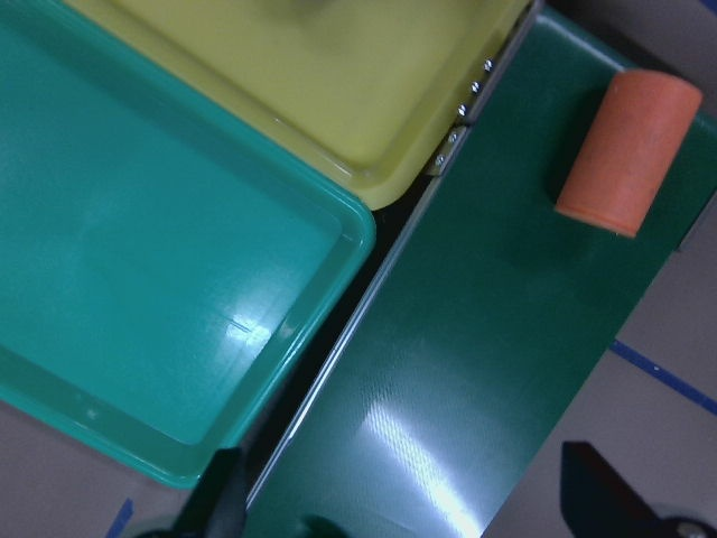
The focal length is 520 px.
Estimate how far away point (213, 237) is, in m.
0.36
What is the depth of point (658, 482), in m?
0.44
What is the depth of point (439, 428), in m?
0.34
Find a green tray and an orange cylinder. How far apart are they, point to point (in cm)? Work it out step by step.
Green tray: pixel (177, 254), depth: about 36.3 cm
Orange cylinder: pixel (648, 109), depth: about 26.9 cm
Offset across the image: about 28.6 cm
Depth offset = 36.3 - 26.9 = 9.4 cm
Distance = sqrt(offset across the image^2 + depth offset^2) = sqrt(28.6^2 + 9.4^2) = 30.1 cm
